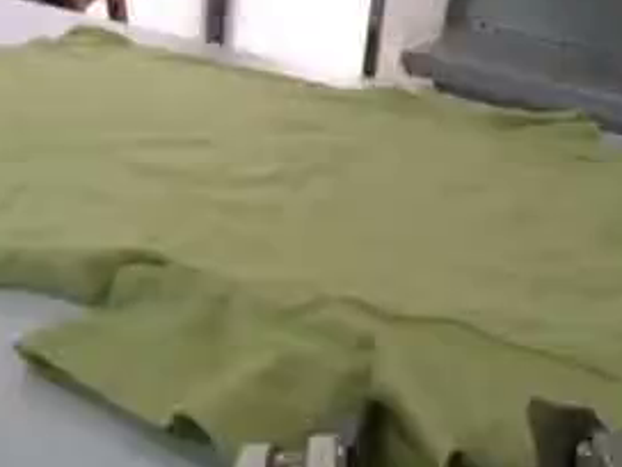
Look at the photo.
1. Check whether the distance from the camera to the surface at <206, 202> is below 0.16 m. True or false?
false
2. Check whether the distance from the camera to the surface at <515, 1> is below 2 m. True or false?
true
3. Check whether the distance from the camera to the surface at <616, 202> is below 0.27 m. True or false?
false
